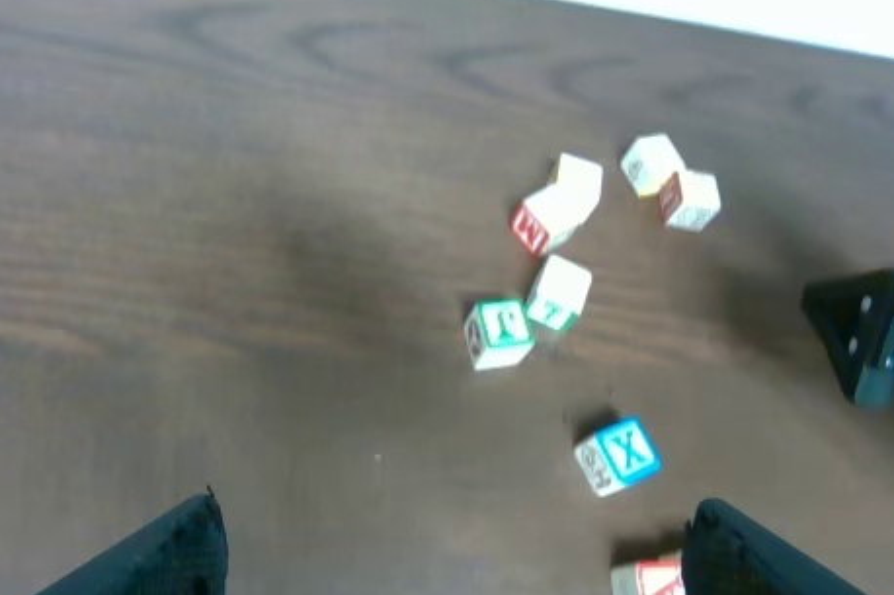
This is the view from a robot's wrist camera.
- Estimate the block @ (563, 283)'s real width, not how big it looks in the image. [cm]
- 3.3 centimeters
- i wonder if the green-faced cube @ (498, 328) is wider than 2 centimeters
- Yes
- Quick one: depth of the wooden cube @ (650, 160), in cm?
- 45.3 centimeters
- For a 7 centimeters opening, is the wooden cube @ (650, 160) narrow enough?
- Yes
